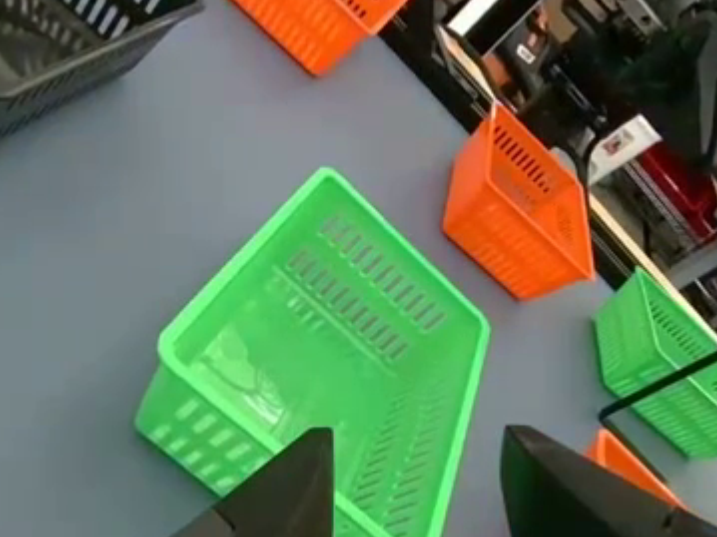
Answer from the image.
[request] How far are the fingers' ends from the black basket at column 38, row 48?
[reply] 0.304 meters
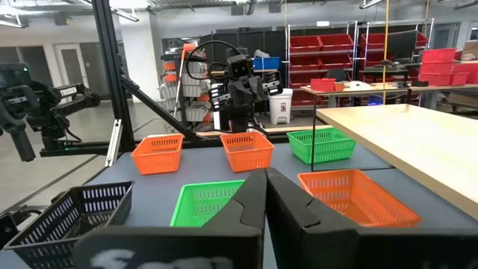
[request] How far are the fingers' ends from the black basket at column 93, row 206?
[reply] 0.444 meters
